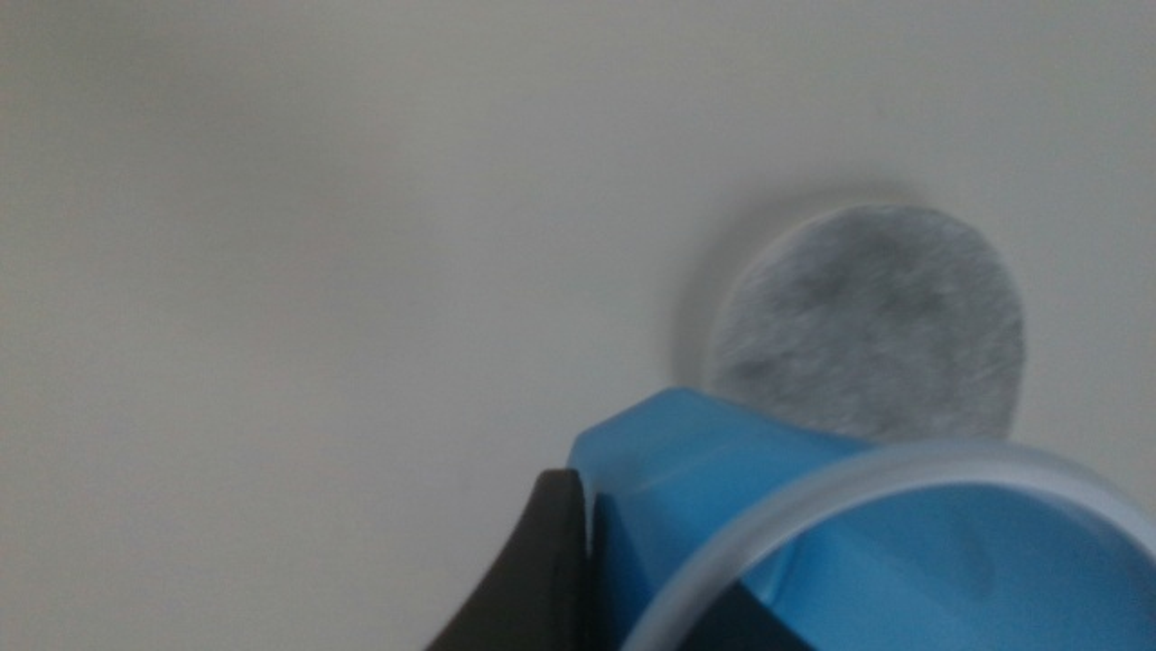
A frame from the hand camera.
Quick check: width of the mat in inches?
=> 3.3 in
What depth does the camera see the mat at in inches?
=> 8.3 in
